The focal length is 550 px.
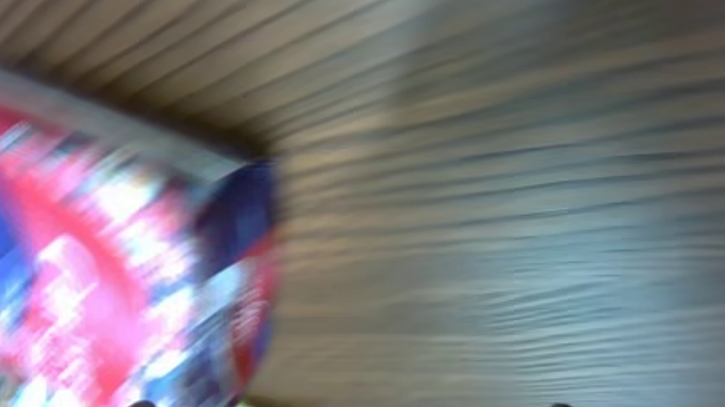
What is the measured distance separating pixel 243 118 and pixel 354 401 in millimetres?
137

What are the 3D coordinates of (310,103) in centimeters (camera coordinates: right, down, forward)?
(-1.7, -3.2, 17.7)

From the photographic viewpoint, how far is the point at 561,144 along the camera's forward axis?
0.158 metres

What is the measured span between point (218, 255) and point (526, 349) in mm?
115

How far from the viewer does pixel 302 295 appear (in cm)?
22.1

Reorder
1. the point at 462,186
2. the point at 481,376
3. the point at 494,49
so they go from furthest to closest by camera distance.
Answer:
1. the point at 481,376
2. the point at 462,186
3. the point at 494,49

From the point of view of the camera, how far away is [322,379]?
24.3 centimetres

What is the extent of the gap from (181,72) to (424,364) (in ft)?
0.471

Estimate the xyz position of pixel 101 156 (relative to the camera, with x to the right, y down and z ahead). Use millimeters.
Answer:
(-76, -14, 156)

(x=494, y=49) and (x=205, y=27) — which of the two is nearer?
(x=494, y=49)

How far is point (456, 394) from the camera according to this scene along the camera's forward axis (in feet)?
0.721

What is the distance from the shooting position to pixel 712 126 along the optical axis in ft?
0.469

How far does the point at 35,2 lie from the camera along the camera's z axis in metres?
0.193

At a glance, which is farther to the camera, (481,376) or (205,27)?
(481,376)

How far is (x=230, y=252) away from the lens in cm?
17.4

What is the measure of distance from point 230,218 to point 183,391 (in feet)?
0.227

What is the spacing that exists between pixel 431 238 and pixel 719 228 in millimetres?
84

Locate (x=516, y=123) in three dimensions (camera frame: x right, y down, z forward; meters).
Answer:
(0.044, -0.023, 0.159)

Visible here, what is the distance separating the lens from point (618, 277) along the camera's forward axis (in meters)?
0.172

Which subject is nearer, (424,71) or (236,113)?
(424,71)

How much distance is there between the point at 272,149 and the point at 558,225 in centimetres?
9.8

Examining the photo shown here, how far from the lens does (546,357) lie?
0.196 metres

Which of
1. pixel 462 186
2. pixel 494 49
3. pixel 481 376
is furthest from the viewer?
pixel 481 376
